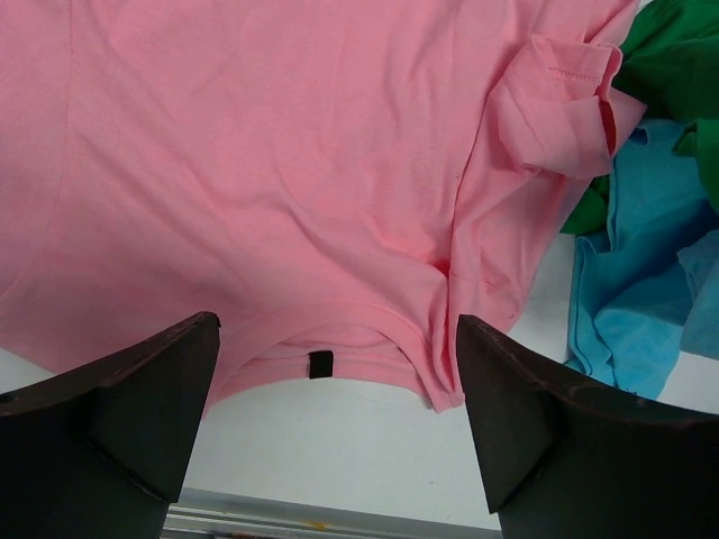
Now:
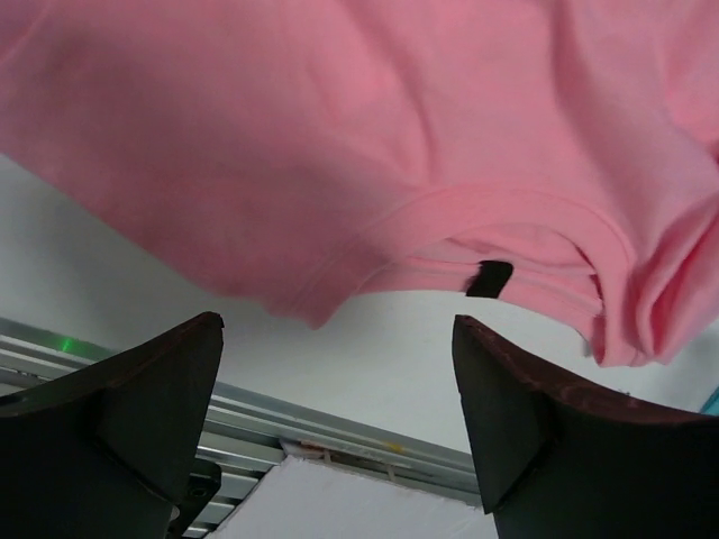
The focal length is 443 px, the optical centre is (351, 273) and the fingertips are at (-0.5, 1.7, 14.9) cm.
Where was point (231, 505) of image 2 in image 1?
out of view
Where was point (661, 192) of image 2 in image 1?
[407, 288]
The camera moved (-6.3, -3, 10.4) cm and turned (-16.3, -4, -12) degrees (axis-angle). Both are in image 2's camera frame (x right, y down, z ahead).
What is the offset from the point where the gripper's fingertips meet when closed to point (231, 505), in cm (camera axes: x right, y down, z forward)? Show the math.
Match in image 1: out of view, so can't triangulate
Estimated depth ~ 26.8 cm
Right of the camera ~ -7.3 cm
Down from the camera ~ 14.2 cm
Offset = (right, down, depth) - fingertips = (-7.3, 14.2, 26.8) - (-0.5, 1.7, 14.9) = (-6.8, 12.5, 11.9) cm
If I closed now, would that point be between the fingertips? no
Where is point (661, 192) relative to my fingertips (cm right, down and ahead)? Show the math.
Match in image 1: (407, 288)
Lens distortion: small
With the camera's turn undone = (407, 288) rotated by (16.3, 4, 12) degrees = (450, 175)
Disparity in x = 450 - 661 = -211 px
Pixels from centre = 450 - 351 = 99 px
Depth = (focal length * move right - pixels from centre * move ahead) / disparity = (443 * (-6.3) - 99 * 10.4) / (-211) = (-2790.9 - 1029.6) / (-211) = -3820.5 / (-211) = 18.1 cm
Right of the camera ~ 12.9 cm
Down from the camera ~ -3.4 cm
Offset = (right, down, depth) - fingertips = (12.9, -3.4, 18.1) - (-0.5, 1.7, 14.9) = (13.4, -5.1, 3.2) cm
If I closed now, would that point be between the fingertips? no
